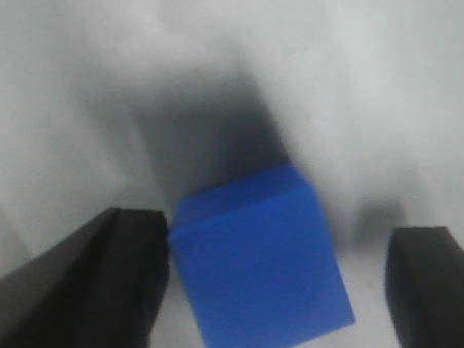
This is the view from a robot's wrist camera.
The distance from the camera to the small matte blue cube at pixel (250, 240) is 11.9 cm.
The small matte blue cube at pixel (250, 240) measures 3.5 cm across.
